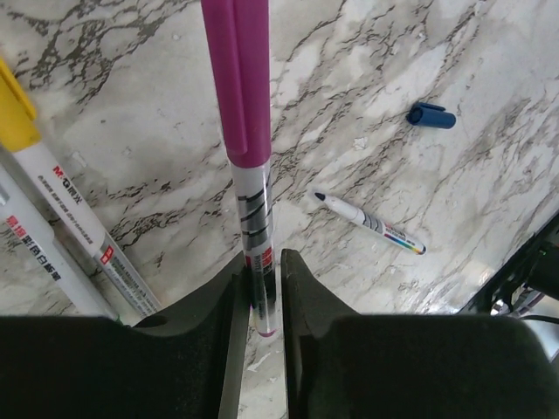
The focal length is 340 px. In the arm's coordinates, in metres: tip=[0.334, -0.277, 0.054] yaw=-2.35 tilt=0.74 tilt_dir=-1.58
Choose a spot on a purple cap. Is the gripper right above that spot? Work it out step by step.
Purple cap: pixel (238, 35)
Where the gripper would land: (231, 229)
Gap right in the picture ≈ -0.036 m (as if seen from straight overhead; perspective puts the point's pixel right of the landing spot)
Gap up in the picture ≈ 0.079 m
Picture right, in the arm's axes = (cos(yaw), sin(yaw)) = (cos(-2.35), sin(-2.35)) = (-0.703, -0.711)
Picture up, in the arm's axes = (-sin(yaw), cos(yaw)) = (0.711, -0.703)
Move = gap right × picture right + gap up × picture up = -0.036 × (-0.703, -0.711) + 0.079 × (0.711, -0.703) = (0.081, -0.030) m
Target = tip + move = (0.334, -0.277) + (0.081, -0.030) = (0.415, -0.307) m
Length of the move = √(0.081² + (-0.030)²) = 0.086 m
Lined up (within 0.02 m)? 0.086 ≥ 0.02, so no
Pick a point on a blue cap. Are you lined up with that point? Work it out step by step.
Blue cap: pixel (424, 113)
Where the gripper would land: (231, 229)
Gap right in the picture ≈ 0.127 m
Gap up in the picture ≈ 0.051 m
Picture right, in the arm's axes = (cos(yaw), sin(yaw)) = (cos(-2.35), sin(-2.35)) = (-0.703, -0.711)
Picture up, in the arm's axes = (-sin(yaw), cos(yaw)) = (0.711, -0.703)
Move = gap right × picture right + gap up × picture up = 0.127 × (-0.703, -0.711) + 0.051 × (0.711, -0.703) = (-0.053, -0.126) m
Target = tip + move = (0.334, -0.277) + (-0.053, -0.126) = (0.281, -0.403) m
Length of the move = √((-0.053)² + (-0.126)²) = 0.137 m
Lined up (within 0.02 m)? 0.137 ≥ 0.02, so no
